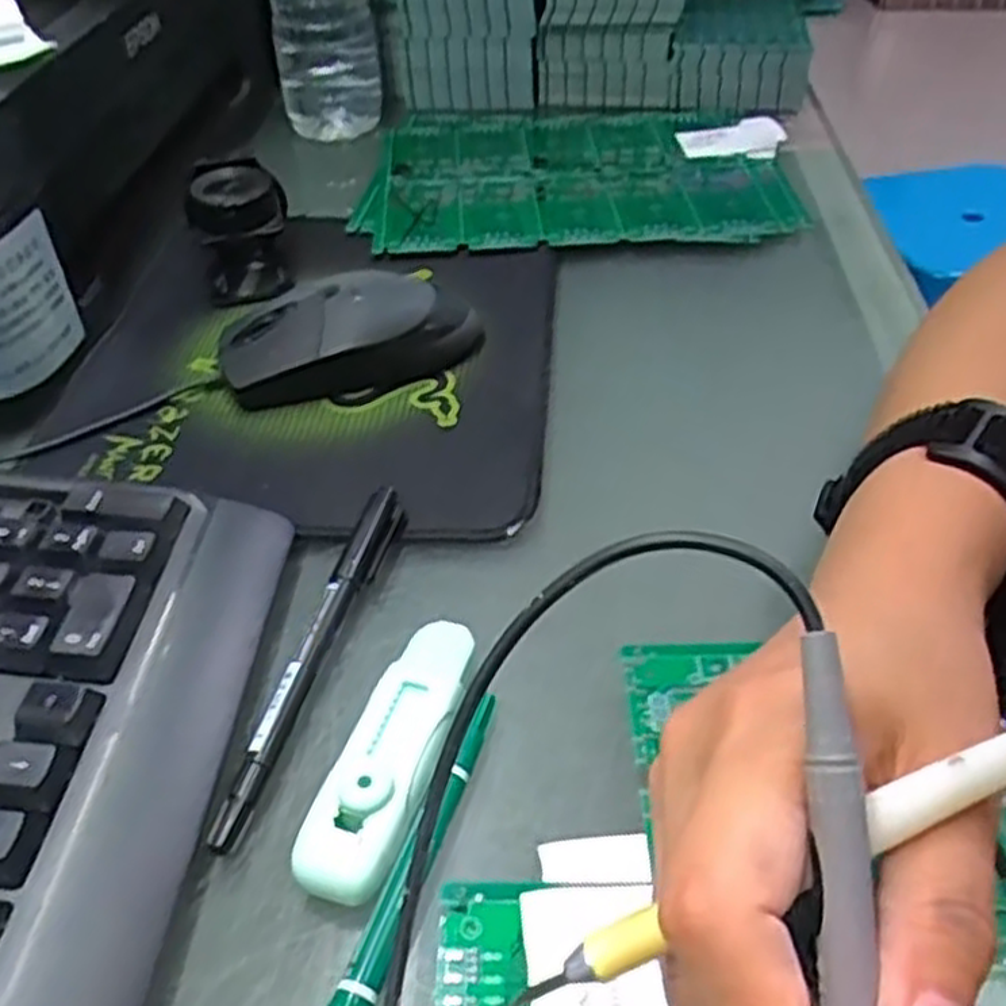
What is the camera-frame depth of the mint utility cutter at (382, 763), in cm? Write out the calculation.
Opposite edges: (456, 622), (318, 898)
True size parallel to the image plane ~ 8.7 cm
Size in pixels = sqrt((456 - 318)**2 + (898 - 622)**2) = 309 px
Focal length ~ 950 px
Depth = focal length * true size / size in pixels = 950 * 8.7 / 309 = 26.7 cm
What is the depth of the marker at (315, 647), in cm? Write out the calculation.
Opposite edges: (394, 491), (215, 855)
True size parallel to the image plane ~ 13.0 cm
Size in pixels = sqrt((394 - 215)**2 + (855 - 491)**2) = 406 px
Depth = focal length * true size / size in pixels = 950 * 13.0 / 406 = 30.4 cm
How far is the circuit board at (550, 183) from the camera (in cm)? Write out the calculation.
Opposite edges: (352, 214), (804, 208)
True size parallel to the image plane ~ 26.5 cm
Size in pixels = sqrt((804 - 352)**2 + (214 - 208)**2) = 452 px
Depth = focal length * true size / size in pixels = 950 * 26.5 / 452 = 55.7 cm
